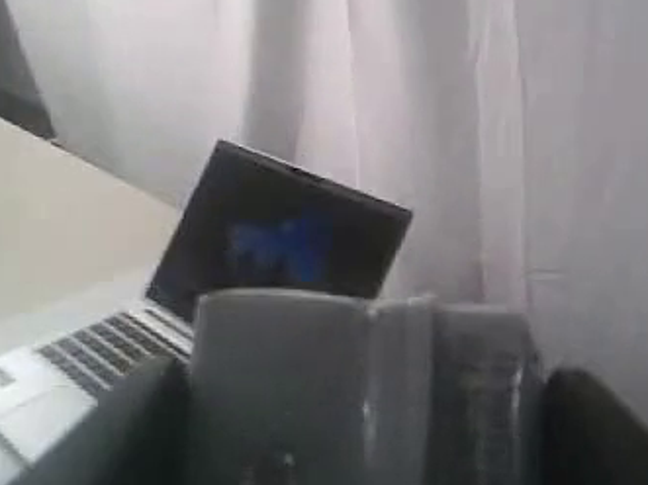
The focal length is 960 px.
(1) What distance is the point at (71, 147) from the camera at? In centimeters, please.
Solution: Maybe 198.4 cm.
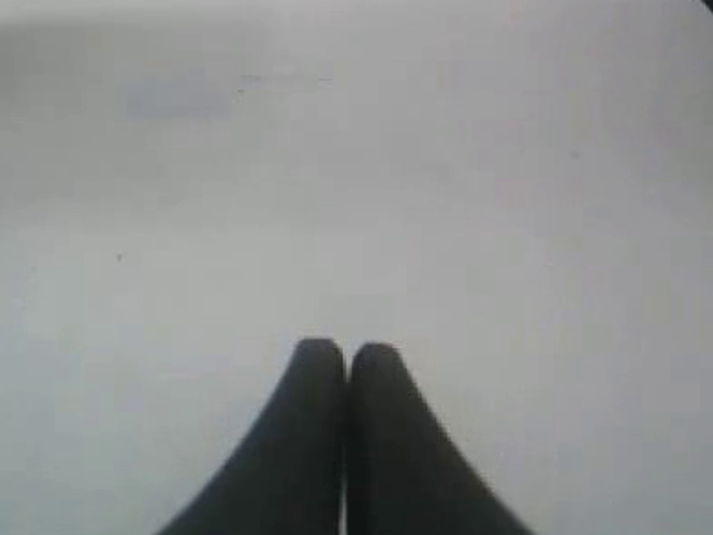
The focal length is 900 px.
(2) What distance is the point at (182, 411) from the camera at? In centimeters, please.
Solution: Maybe 31.8 cm.
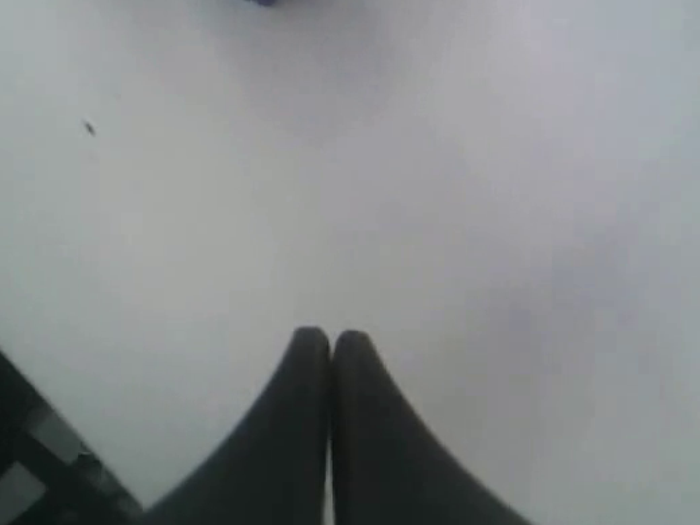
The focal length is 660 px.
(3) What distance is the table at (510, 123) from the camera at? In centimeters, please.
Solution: Maybe 26.3 cm.
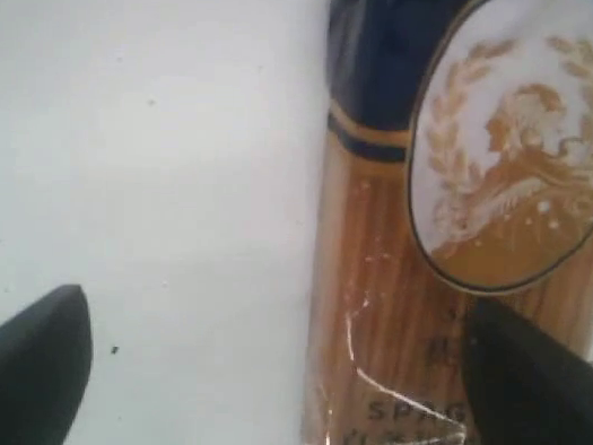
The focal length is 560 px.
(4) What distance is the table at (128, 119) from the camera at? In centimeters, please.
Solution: Maybe 14.4 cm.
